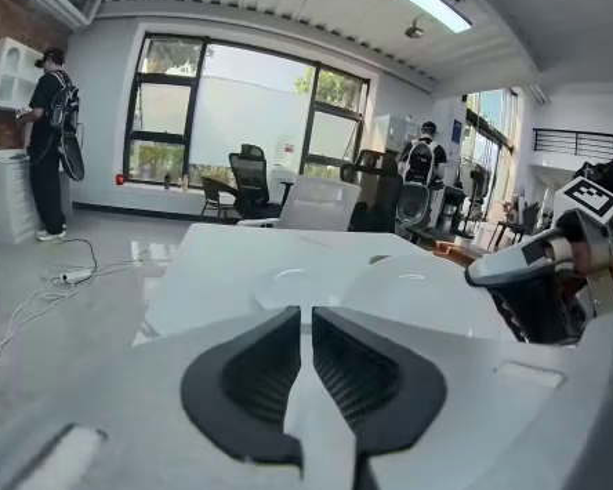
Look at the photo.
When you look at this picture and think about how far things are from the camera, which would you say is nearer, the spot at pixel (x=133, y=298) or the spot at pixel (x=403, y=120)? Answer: spot at pixel (x=133, y=298)
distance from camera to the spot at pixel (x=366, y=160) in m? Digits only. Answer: 1.41
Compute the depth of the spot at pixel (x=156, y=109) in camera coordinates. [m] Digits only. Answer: 2.05
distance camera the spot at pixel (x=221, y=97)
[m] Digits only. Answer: 2.24
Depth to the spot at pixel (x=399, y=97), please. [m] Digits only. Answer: 2.68
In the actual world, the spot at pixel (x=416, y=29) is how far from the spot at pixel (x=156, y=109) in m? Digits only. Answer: 3.28
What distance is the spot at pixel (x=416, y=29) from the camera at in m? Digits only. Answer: 1.21
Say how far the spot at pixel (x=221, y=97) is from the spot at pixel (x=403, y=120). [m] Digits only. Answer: 2.58
